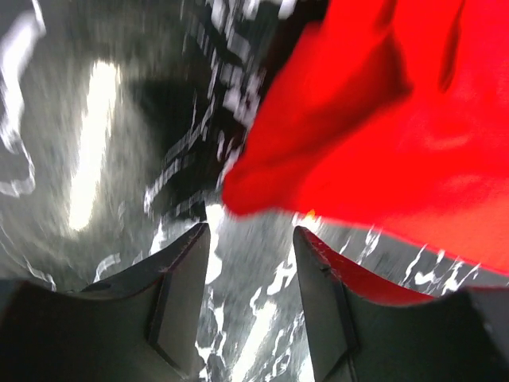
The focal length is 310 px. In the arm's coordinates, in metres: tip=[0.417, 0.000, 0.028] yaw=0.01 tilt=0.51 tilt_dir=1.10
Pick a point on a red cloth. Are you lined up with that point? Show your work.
Red cloth: pixel (380, 130)
Spot straight below the gripper: (244, 219)
Gap right in the picture ≈ 0.058 m
Gap up in the picture ≈ 0.048 m
Picture right, in the arm's axes = (cos(yaw), sin(yaw)) = (cos(0.01), sin(0.01)) = (1.000, 0.010)
Picture up, in the arm's axes = (-sin(yaw), cos(yaw)) = (-0.010, 1.000)
Move = gap right × picture right + gap up × picture up = 0.058 × (1.000, 0.010) + 0.048 × (-0.010, 1.000) = (0.058, 0.049) m
New position = tip + move = (0.417, 0.000) + (0.058, 0.049) = (0.475, 0.049) m
Distance to move = √(0.058² + 0.049²) = 0.076 m
Lined up (within 0.02 m)? 0.076 ≥ 0.02, so no
